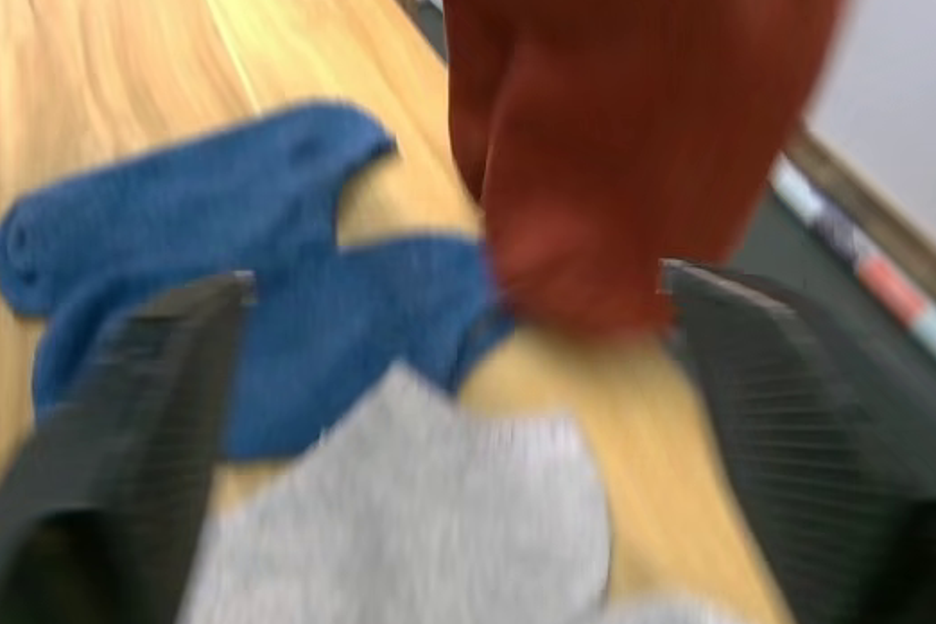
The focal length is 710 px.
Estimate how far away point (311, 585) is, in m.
0.221
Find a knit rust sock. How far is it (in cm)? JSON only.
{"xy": [226, 199], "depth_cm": 32.4}
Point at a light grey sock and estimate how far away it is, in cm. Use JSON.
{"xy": [433, 526], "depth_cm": 23.0}
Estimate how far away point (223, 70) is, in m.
0.396
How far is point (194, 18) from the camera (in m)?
0.430
